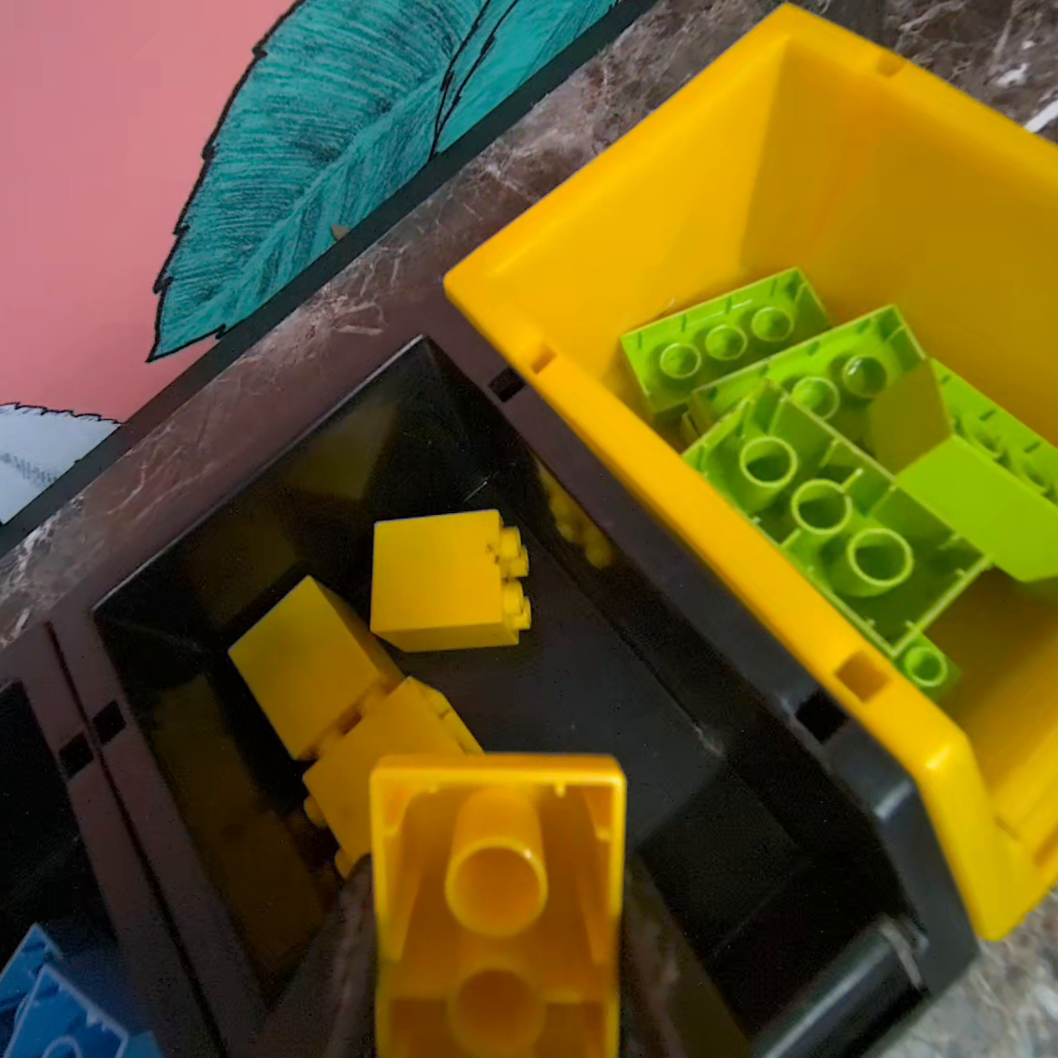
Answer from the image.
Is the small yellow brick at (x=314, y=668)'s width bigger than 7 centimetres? No.
